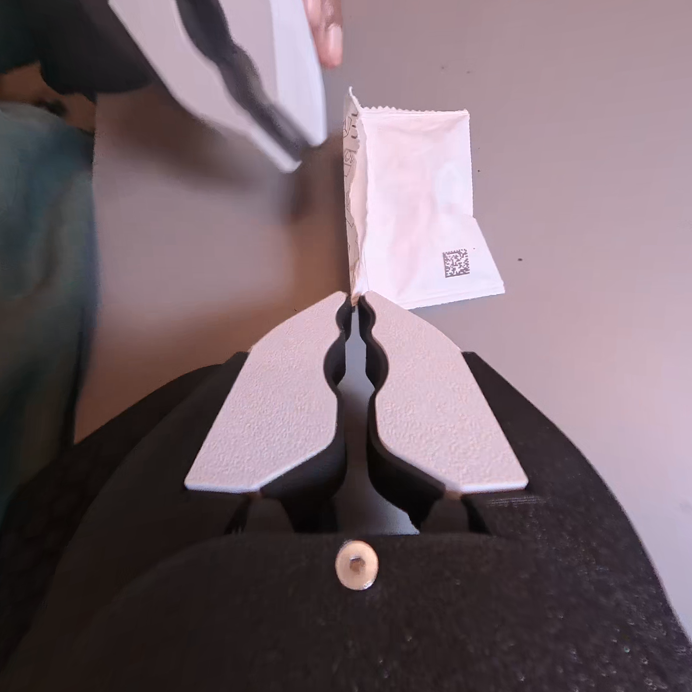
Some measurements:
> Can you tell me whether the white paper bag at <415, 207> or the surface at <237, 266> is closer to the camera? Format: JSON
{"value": "white paper bag at <415, 207>"}
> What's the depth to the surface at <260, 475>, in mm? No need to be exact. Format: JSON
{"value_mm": 68}
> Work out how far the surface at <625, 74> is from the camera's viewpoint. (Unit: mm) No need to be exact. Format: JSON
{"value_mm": 147}
